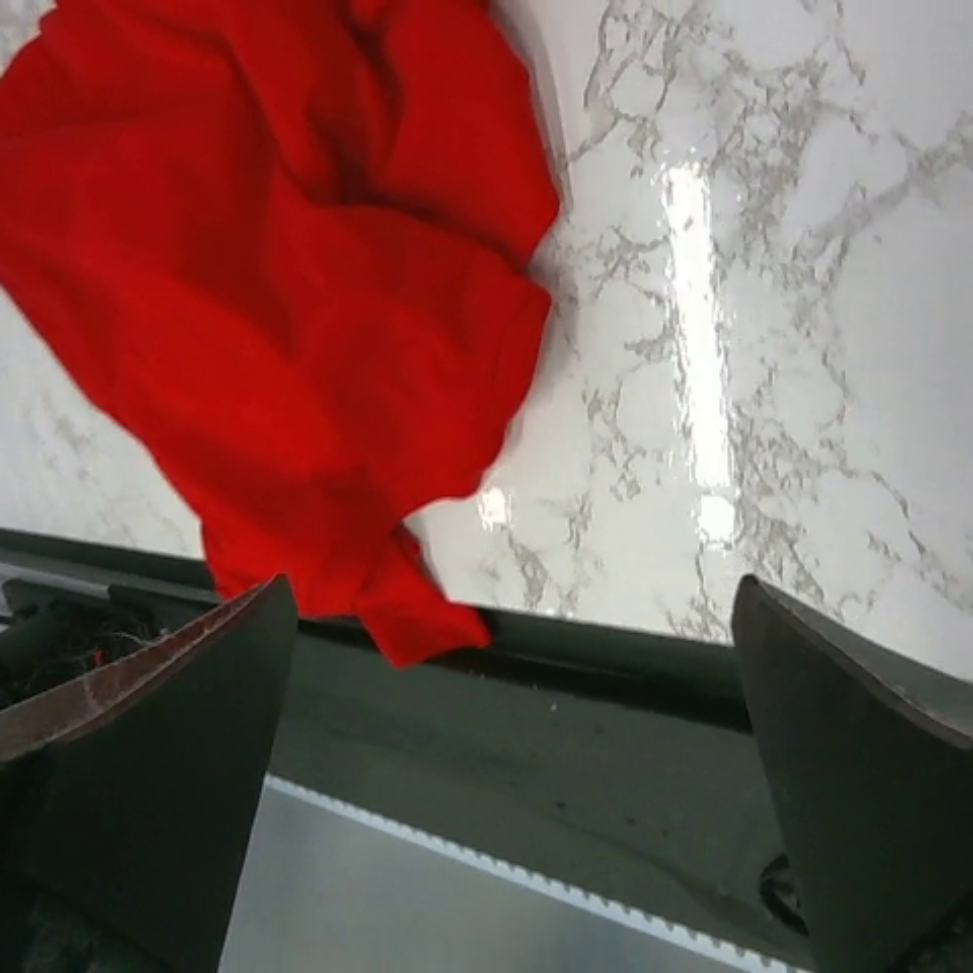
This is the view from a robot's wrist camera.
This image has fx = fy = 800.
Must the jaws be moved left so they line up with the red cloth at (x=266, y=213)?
yes
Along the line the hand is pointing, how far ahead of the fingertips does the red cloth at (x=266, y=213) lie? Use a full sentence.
The along-axis distance from the fingertips to the red cloth at (x=266, y=213) works out to 17.7 cm.
